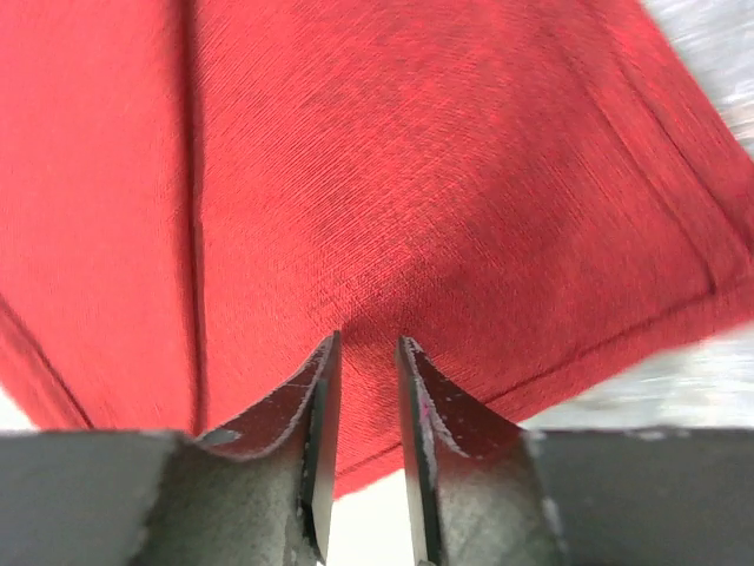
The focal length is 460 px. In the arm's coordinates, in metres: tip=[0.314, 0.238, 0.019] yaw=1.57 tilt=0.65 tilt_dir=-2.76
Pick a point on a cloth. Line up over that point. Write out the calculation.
Cloth: at (503, 183)
Spot straight below the gripper: (372, 343)
Error right in the picture ≈ 0.038 m
Error up in the picture ≈ 0.053 m
Picture right, in the arm's axes = (cos(yaw), sin(yaw)) = (cos(1.57), sin(1.57)) = (0.001, 1.000)
Picture up, in the arm's axes = (-sin(yaw), cos(yaw)) = (-1.000, 0.001)
Move = error right × picture right + error up × picture up = 0.038 × (0.001, 1.000) + 0.053 × (-1.000, 0.001) = (-0.053, 0.038) m
New position = tip + move = (0.314, 0.238) + (-0.053, 0.038) = (0.261, 0.276) m
Length of the move = √((-0.053)² + 0.038²) = 0.065 m
Lined up already (within 0.02 m)? 0.065 ≥ 0.02, so no
